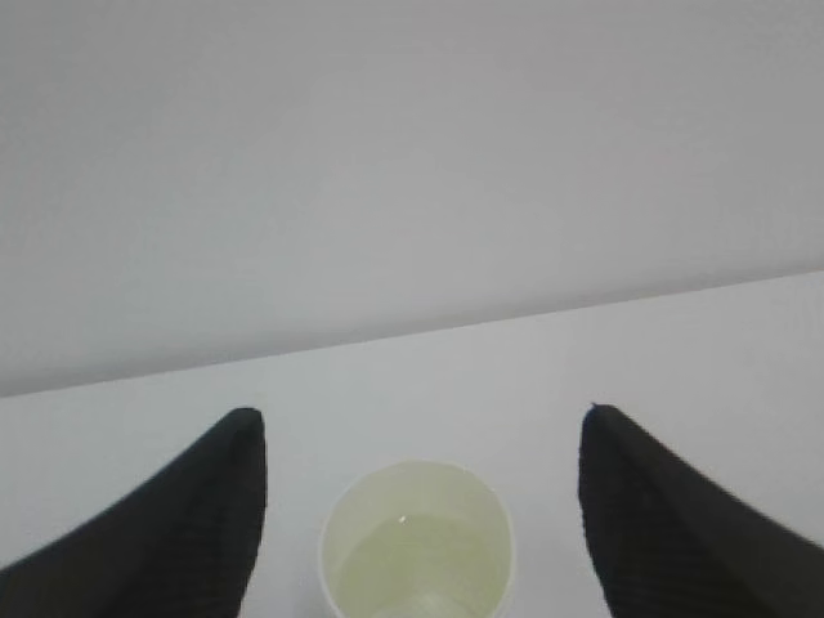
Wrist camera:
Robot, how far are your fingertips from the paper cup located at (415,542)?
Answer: 21.5 cm in a straight line.
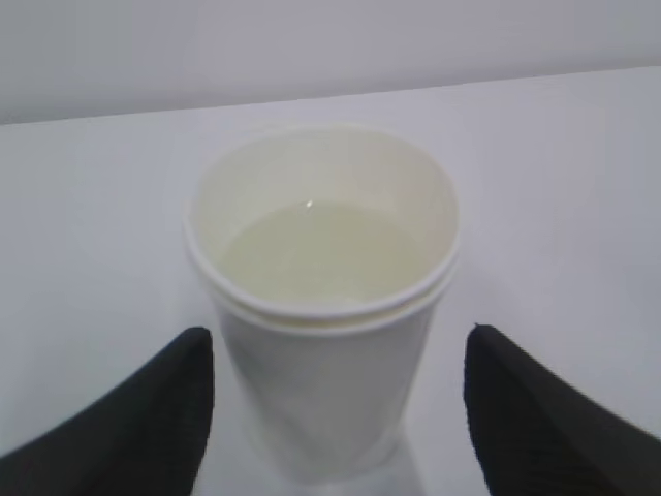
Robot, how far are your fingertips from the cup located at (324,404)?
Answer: 5.4 cm in a straight line.
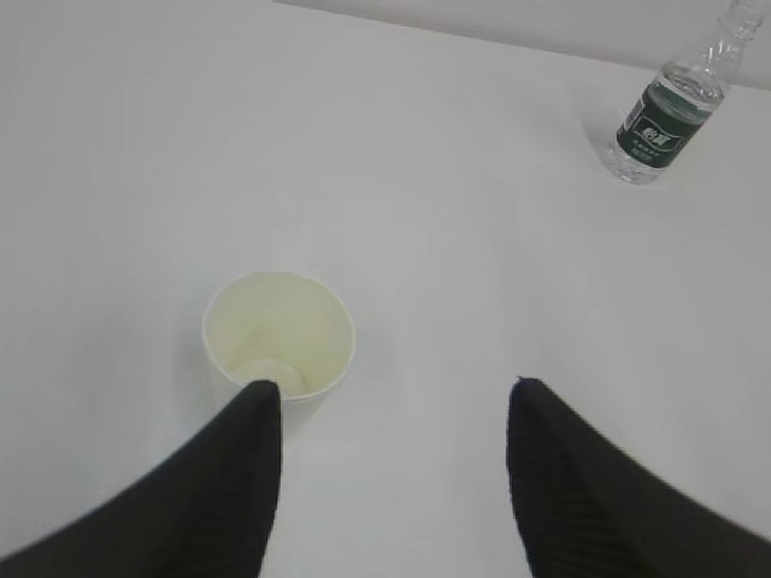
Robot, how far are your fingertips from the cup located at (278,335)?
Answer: 23.0 cm in a straight line.
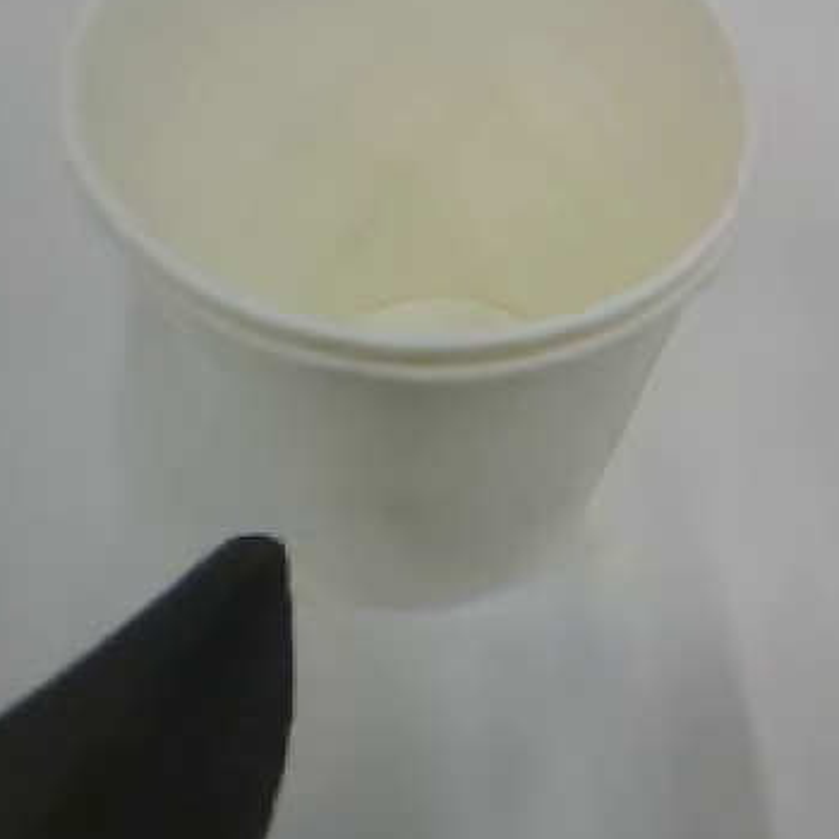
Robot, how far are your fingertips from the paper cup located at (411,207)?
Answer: 8.5 cm in a straight line.
